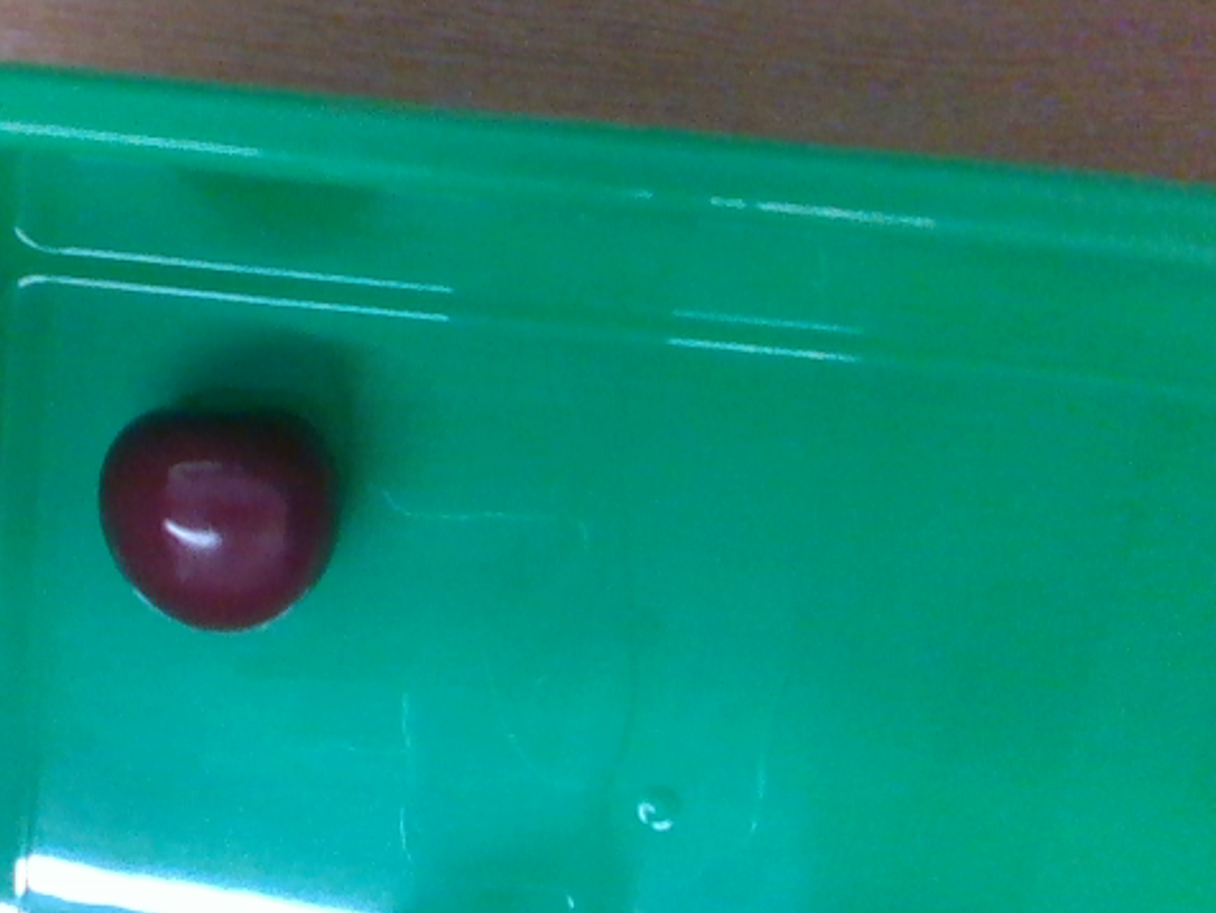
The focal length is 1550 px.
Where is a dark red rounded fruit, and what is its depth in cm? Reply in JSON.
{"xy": [215, 501], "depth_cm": 33.6}
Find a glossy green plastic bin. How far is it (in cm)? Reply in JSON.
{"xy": [709, 791], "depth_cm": 38.8}
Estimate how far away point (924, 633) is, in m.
0.380
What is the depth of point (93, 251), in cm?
36.8
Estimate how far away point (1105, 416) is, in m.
0.369
